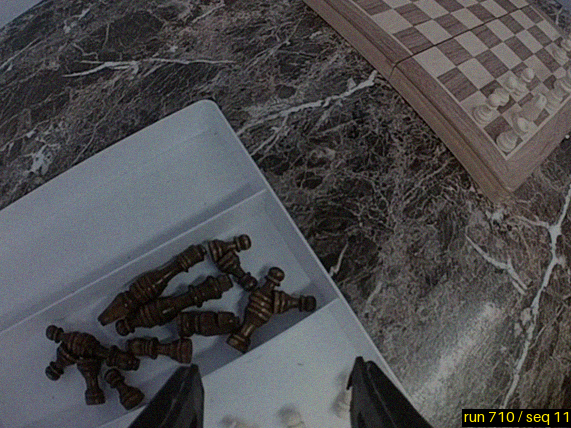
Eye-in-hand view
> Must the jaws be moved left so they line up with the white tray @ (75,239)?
yes
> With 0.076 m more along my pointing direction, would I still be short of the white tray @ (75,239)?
yes
